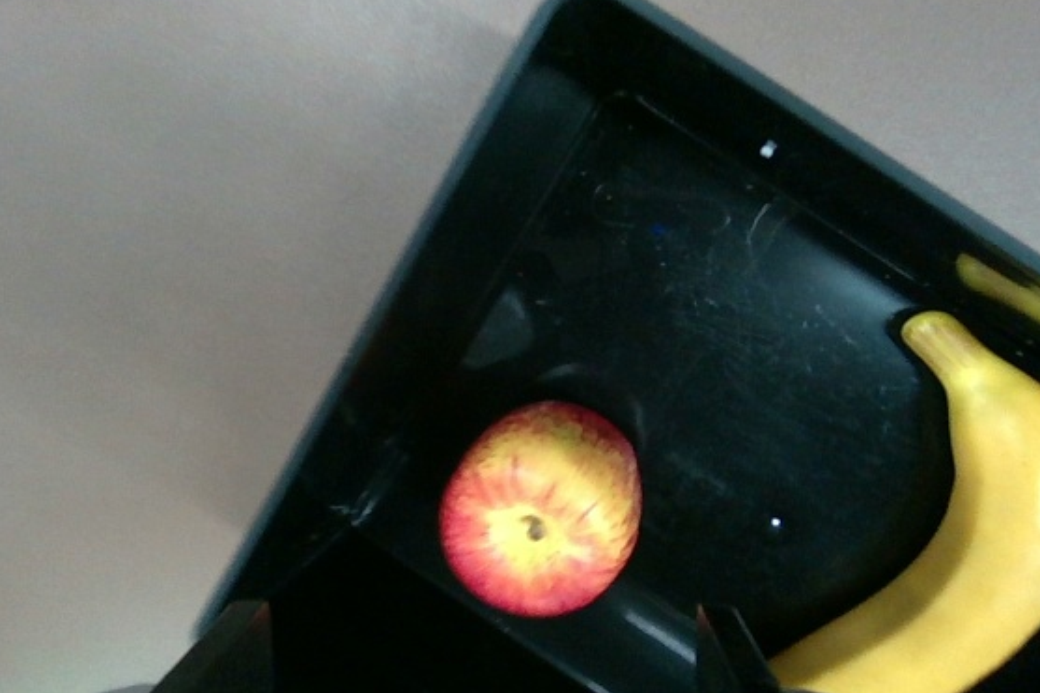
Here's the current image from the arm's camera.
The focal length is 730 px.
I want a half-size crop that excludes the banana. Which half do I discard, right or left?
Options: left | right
right
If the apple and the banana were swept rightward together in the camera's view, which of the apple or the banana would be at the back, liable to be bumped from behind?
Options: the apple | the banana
the apple
